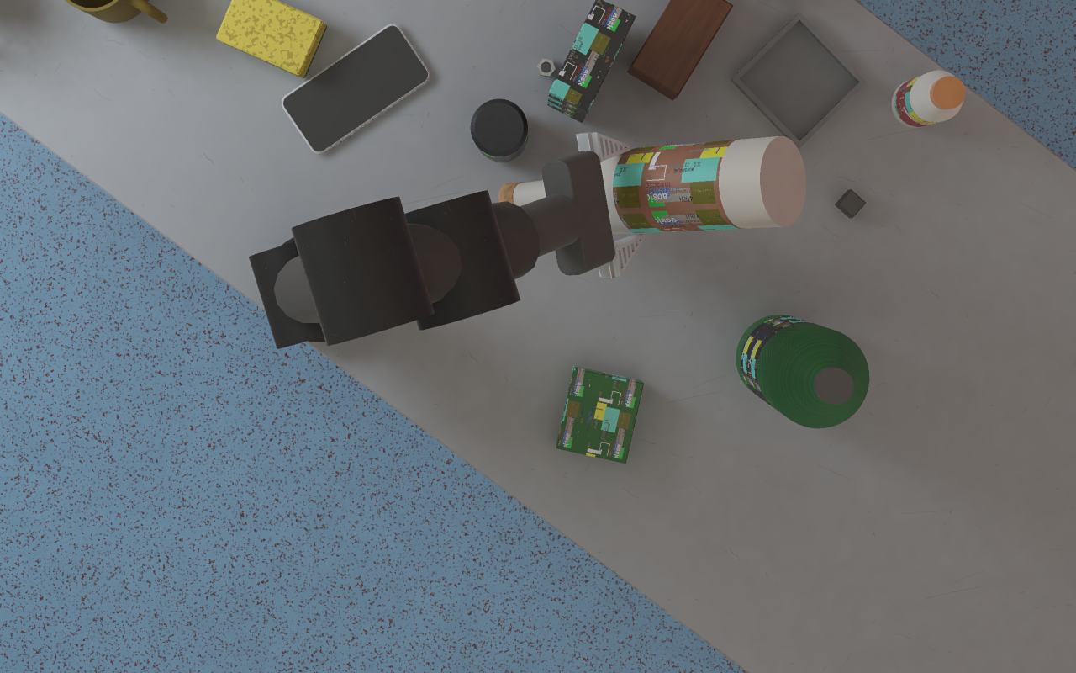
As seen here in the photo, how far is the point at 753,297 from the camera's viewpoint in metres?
1.68

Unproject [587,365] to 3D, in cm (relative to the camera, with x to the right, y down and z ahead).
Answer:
(5.0, 2.9, 168.5)

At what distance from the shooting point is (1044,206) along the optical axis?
1676mm

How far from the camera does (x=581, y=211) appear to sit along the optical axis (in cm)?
140.9

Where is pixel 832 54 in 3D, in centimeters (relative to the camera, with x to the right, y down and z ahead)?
(29.1, -27.9, 165.2)

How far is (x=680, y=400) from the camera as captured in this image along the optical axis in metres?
1.69

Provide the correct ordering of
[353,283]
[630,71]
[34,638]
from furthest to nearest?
[34,638], [630,71], [353,283]

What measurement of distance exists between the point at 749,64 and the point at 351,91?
0.40 metres

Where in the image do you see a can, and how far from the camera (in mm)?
(499, 129), 1536 mm

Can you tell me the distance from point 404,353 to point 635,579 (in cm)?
32.7

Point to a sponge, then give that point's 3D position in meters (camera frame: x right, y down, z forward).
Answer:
[273, 34], at (-0.257, -0.294, 1.626)

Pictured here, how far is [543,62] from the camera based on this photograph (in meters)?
1.66

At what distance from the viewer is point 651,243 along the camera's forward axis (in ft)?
5.50

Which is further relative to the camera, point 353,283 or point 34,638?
point 34,638

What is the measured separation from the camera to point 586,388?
1.66m

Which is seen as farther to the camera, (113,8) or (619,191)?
(113,8)

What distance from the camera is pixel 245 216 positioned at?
5.491 ft

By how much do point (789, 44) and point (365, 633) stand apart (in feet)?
3.67

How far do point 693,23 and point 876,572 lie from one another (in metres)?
0.58
